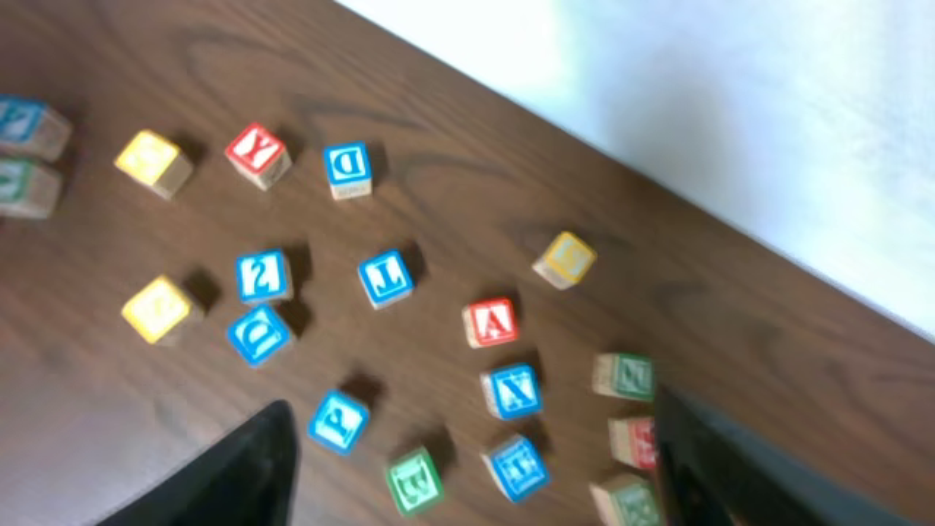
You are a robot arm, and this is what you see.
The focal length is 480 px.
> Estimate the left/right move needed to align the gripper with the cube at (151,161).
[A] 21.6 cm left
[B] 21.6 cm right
[A]
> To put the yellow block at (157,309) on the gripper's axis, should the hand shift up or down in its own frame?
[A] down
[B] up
[A]
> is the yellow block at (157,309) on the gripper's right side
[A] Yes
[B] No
[B]
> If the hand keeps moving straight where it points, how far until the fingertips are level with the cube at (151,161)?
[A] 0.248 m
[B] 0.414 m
[A]
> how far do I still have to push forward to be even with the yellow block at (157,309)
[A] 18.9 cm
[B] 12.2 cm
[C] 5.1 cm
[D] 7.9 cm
[A]
